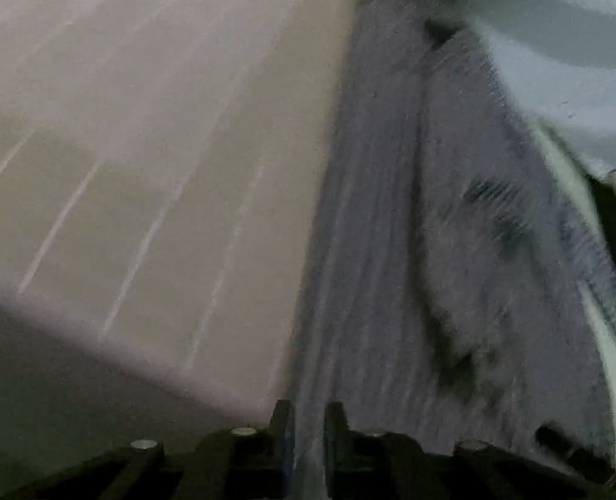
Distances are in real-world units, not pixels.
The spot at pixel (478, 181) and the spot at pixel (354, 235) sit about 6 inches from each other.
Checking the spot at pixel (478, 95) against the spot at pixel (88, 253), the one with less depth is the spot at pixel (88, 253).
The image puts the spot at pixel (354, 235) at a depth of 10 inches.
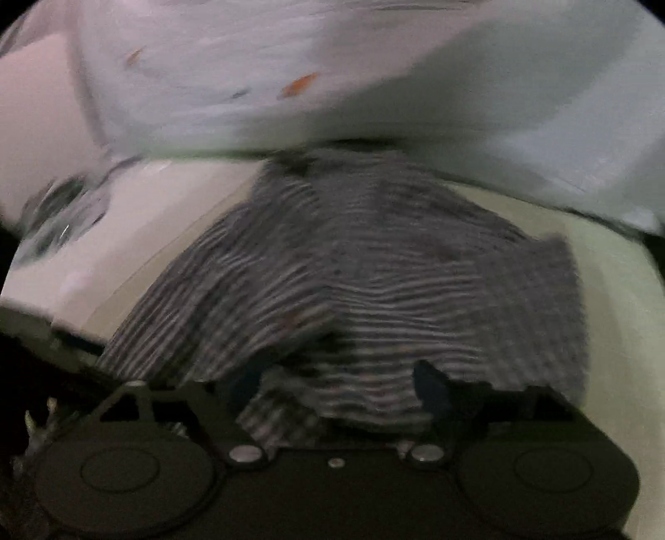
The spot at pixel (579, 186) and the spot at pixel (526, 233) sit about 5 inches from each other.
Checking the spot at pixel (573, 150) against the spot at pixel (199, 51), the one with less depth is the spot at pixel (573, 150).
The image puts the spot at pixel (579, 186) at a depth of 13 inches.
